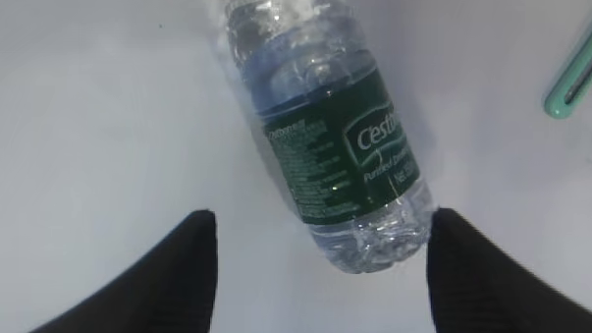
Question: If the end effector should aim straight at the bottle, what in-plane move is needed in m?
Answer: Roughly 0.007 m left and 0.022 m up.

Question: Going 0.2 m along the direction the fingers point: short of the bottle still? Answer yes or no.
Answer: no

